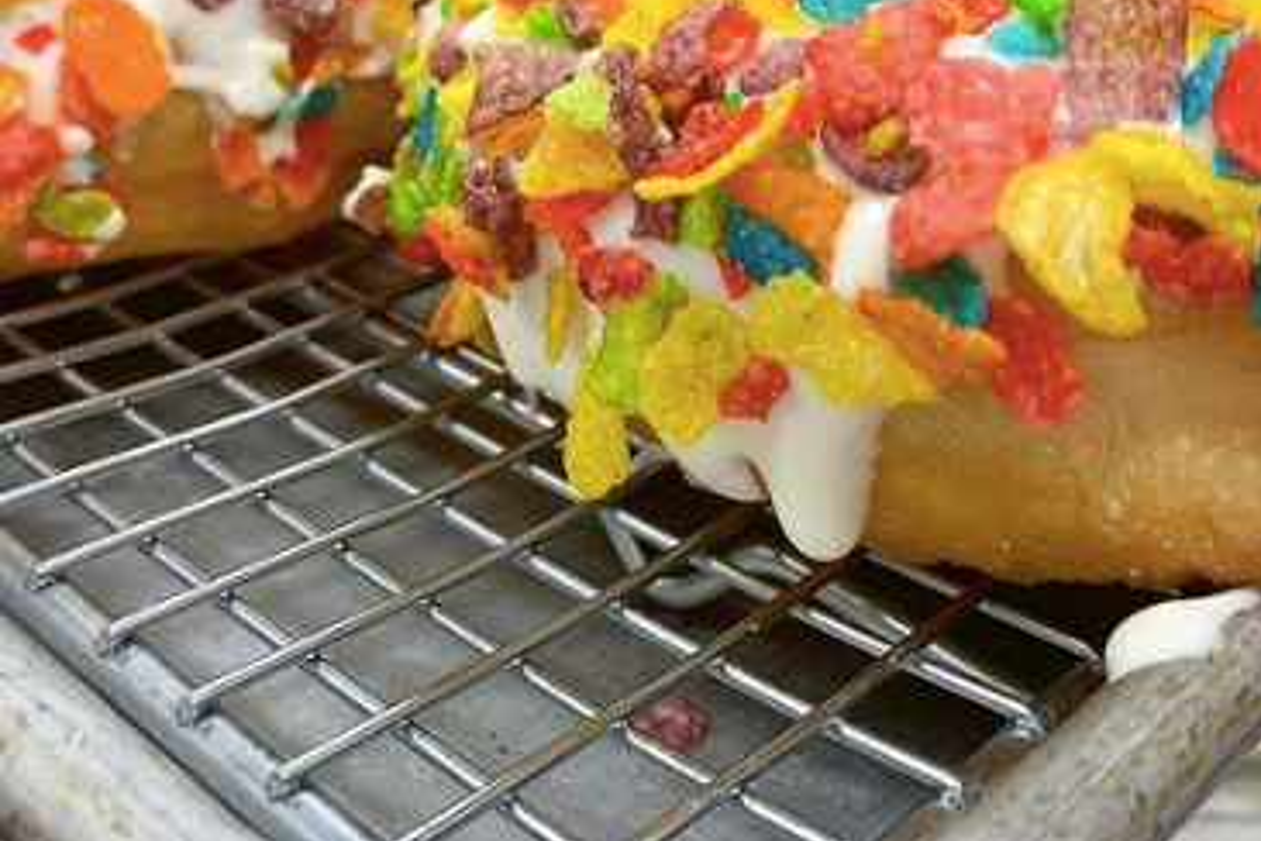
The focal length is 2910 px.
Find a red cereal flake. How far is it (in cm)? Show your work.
Pixel: (969, 153)
Edge pixels: (904, 270), (1024, 63)
Apparent size = √((1024 − 904)² + (270 − 63)²) = 239 px
True size ≈ 1.3 cm
Distance from the camera = focal length × true size / apparent size = 2910 × 1.3 / 239 = 15.8 cm
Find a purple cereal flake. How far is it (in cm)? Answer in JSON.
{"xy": [1124, 36], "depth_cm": 15.6}
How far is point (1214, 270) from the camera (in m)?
0.152
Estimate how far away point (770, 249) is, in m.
0.156
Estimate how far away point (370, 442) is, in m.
0.174
